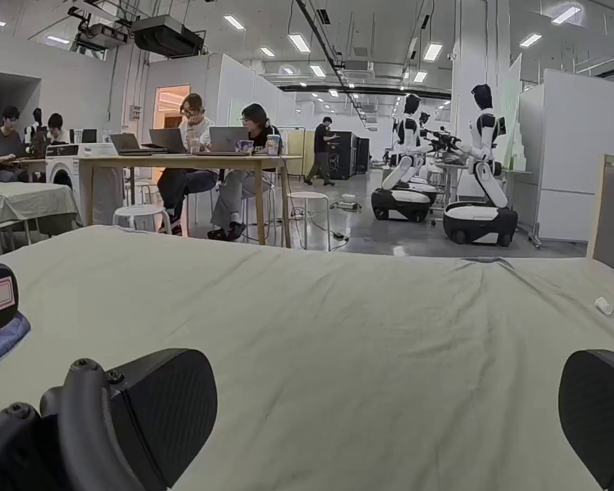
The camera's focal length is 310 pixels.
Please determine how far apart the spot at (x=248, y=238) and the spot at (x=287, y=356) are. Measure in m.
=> roughly 2.39 metres
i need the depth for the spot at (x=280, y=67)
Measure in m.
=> Roughly 8.10 metres from the viewpoint.
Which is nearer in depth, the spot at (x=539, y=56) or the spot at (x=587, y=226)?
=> The spot at (x=587, y=226), it seems.
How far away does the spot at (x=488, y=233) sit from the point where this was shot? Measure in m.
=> 2.40 metres, roughly.
